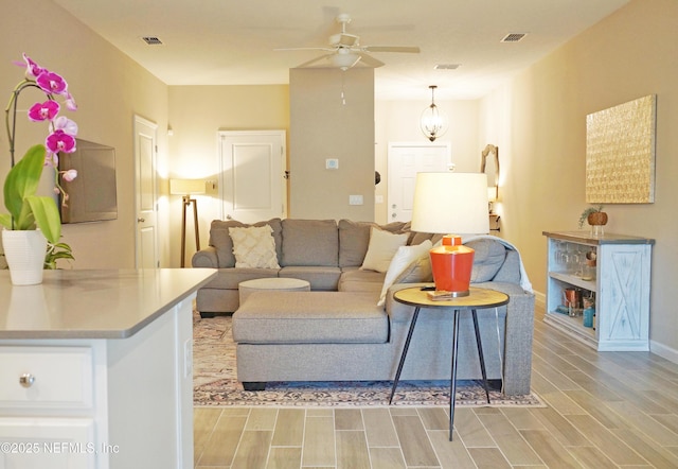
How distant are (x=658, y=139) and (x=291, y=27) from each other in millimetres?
3148

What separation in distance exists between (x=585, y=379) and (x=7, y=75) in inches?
169

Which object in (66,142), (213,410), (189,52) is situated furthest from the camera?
(189,52)

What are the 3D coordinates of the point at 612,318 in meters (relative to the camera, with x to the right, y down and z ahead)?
(2.03, 0.62, 4.27)

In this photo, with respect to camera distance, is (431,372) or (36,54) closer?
(431,372)

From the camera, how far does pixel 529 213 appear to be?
6.82 m

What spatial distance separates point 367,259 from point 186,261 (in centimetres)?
330

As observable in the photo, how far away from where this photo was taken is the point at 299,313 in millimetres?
3334

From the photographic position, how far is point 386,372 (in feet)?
11.1

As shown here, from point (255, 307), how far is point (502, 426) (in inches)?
59.6

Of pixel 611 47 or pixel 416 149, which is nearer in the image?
pixel 611 47

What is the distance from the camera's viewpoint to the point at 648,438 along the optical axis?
2695 mm

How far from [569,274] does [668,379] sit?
1.55m

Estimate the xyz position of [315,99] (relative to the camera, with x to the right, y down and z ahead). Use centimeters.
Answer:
(-29, -164, 701)

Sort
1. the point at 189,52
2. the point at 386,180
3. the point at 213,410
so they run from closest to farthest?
the point at 213,410 → the point at 189,52 → the point at 386,180

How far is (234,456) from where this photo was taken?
2510 millimetres

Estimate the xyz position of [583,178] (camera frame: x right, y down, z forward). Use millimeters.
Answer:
(2242, -511, 5301)

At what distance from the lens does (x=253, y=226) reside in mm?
5957

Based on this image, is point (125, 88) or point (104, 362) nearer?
point (104, 362)

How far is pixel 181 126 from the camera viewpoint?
25.8 ft

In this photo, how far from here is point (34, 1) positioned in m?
4.24

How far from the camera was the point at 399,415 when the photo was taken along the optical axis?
9.87ft

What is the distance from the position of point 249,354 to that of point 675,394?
246cm
